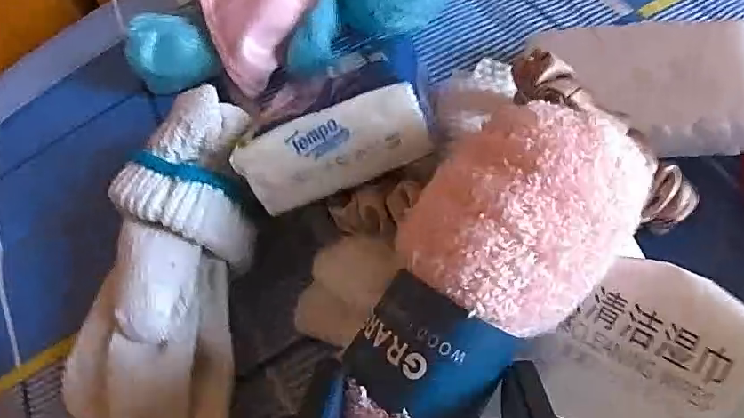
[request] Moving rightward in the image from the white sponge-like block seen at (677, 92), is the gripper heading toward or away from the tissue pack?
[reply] away from
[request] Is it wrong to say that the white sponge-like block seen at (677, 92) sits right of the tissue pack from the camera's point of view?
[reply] no
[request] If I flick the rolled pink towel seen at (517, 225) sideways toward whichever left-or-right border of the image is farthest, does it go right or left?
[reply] left
